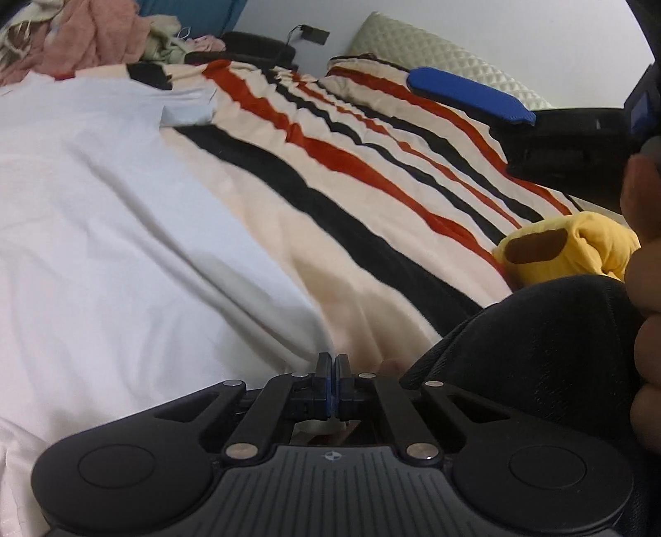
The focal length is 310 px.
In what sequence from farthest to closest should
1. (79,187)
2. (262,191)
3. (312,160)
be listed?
(312,160) > (262,191) > (79,187)

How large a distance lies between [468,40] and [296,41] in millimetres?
939

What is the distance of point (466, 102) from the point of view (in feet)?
0.373

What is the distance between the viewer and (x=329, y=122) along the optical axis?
60.5 cm

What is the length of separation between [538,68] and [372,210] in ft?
4.564

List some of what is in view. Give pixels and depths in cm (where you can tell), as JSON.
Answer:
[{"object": "yellow garment", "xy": [566, 248]}, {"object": "striped bed", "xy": [372, 172], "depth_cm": 46.1}, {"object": "white shirt", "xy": [103, 231], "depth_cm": 16.2}]

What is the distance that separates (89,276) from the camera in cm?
13.8

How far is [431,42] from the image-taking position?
990 mm

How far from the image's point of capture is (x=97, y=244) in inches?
6.04

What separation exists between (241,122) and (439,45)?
117.1cm

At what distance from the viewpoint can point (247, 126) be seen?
40.7cm

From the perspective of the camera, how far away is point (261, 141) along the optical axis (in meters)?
0.382

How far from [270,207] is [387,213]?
163mm

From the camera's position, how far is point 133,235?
17.2 centimetres

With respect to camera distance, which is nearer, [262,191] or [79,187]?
[79,187]

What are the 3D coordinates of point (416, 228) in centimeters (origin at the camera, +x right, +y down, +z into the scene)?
(10.3, -7.3, 36.7)

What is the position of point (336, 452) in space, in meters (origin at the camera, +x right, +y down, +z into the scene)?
(0.001, 0.036, 0.060)

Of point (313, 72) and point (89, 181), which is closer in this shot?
point (89, 181)
